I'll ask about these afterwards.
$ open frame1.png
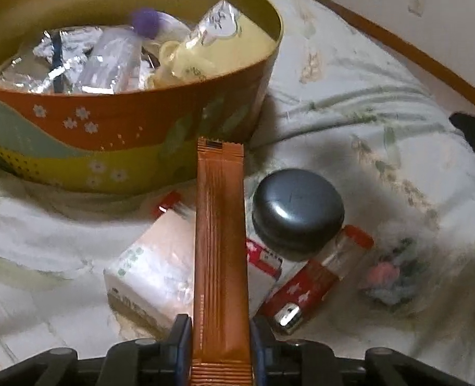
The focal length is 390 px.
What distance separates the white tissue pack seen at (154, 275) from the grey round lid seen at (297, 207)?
~4.0 inches

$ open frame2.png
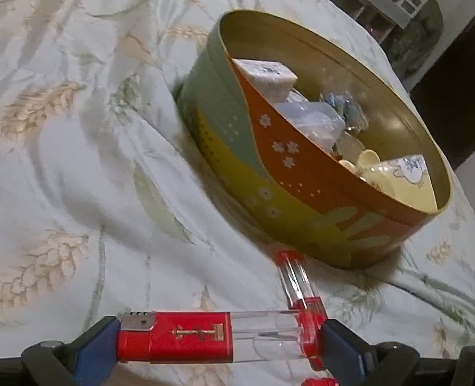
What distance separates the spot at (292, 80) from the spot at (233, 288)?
~6.6 inches

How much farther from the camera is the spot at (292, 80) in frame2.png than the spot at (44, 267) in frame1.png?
4.1 inches

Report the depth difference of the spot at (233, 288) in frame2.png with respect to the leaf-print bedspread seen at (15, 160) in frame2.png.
~1.4 inches

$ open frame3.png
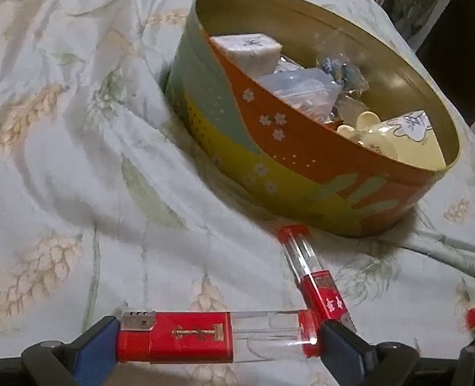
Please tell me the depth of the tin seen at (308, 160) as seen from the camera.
~9.5 inches

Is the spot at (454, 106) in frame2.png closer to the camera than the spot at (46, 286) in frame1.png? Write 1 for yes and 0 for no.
0

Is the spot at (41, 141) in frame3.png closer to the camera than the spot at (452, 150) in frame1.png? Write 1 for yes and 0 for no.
1

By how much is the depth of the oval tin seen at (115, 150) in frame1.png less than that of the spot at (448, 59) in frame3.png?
89.6 inches

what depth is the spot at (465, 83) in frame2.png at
~96.0 inches

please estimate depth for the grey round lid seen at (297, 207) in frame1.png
~9.4 inches

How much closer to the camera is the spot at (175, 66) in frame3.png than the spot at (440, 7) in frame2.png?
90.7 inches

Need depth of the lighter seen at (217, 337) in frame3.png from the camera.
~5.3 inches

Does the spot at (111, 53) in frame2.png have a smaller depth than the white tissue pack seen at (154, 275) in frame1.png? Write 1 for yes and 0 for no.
0

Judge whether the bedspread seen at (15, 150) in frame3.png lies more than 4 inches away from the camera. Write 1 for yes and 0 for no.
1

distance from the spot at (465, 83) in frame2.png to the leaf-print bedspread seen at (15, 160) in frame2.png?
~118.1 inches

